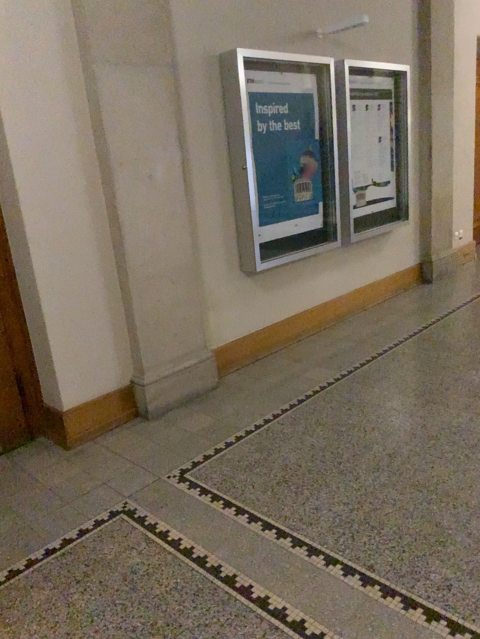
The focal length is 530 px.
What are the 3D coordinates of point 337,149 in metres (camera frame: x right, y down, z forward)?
(0.82, -1.36, 4.42)

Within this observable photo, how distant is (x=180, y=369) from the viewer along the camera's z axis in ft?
11.4

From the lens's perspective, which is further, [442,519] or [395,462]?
[395,462]

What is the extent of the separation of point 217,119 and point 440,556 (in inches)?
115

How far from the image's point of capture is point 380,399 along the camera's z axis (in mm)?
3266

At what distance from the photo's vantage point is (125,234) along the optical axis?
10.1 ft

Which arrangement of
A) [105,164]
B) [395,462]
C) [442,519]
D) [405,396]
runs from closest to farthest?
[442,519] → [395,462] → [105,164] → [405,396]

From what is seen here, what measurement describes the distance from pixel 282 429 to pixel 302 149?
2.26 m

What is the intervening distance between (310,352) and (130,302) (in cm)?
161

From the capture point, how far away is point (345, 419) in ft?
10.1

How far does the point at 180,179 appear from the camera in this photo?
10.9 ft

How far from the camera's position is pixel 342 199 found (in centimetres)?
458

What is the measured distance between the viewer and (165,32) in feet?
10.3

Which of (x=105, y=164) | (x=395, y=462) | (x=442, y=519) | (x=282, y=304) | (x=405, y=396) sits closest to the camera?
(x=442, y=519)

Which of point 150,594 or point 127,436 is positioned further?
point 127,436

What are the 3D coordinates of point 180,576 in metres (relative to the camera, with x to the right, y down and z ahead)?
(-0.22, 1.01, 2.01)

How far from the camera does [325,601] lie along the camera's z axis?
6.00 feet

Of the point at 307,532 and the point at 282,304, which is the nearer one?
the point at 307,532

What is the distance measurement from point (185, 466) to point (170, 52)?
242 cm

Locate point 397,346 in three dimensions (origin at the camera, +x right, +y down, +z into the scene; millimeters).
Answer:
(1228, 267, 4098)

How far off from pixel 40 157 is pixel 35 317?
88 centimetres

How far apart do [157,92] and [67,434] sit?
205 cm

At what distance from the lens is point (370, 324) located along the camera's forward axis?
470 cm
